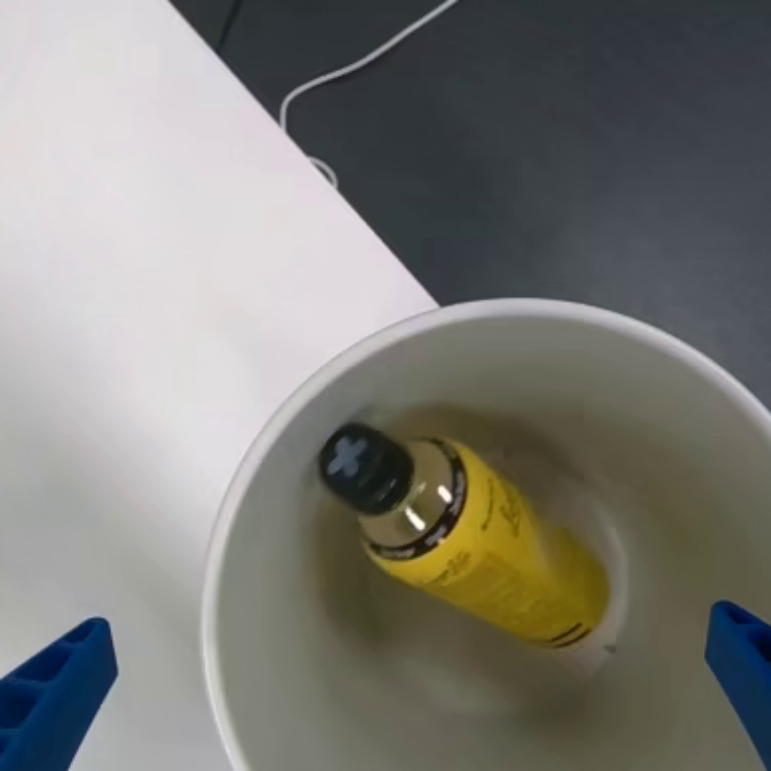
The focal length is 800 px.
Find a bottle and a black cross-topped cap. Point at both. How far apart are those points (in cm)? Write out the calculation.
Bottle: pixel (437, 516), depth ≈ 30.7 cm
Black cross-topped cap: pixel (363, 468), depth ≈ 29.9 cm
Offset in the image plane ≈ 3.4 cm
Depth offset = 30.7 - 29.9 = 0.8 cm
Distance = sqrt(offset in the image plane^2 + depth offset^2) = sqrt(3.4^2 + 0.8^2) = 3.5 cm
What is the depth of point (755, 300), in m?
1.258
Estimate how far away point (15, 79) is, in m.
0.571
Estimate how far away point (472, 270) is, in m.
1.304
